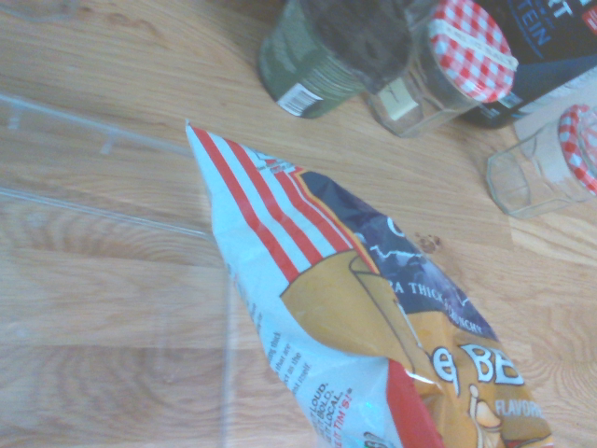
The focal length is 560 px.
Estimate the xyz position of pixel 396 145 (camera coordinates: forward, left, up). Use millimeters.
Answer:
(488, -84, 64)

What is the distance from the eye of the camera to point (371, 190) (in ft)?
1.498

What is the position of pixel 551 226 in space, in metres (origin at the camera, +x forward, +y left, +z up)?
(0.580, -0.256, -0.008)

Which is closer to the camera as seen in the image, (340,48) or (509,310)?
(340,48)

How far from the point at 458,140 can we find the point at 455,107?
113 mm

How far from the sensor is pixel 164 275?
0.339 meters

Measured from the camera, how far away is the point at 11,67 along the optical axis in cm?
32.8

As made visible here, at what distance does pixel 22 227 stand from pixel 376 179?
26.6cm

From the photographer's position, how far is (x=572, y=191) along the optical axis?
472mm

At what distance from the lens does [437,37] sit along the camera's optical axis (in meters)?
0.394

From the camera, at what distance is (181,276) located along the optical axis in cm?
34.5

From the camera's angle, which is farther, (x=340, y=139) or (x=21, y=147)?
(x=340, y=139)

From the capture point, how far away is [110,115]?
35.2 centimetres

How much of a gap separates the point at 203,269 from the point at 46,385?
0.109 meters

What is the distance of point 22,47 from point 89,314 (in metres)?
0.162

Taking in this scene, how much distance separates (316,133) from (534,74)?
189 mm

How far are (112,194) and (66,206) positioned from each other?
0.095 feet

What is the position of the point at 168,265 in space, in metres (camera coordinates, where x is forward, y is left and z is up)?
(0.343, 0.079, -0.028)

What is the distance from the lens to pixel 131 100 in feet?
1.190

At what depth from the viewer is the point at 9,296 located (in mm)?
292

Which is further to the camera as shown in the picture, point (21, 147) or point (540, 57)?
point (540, 57)
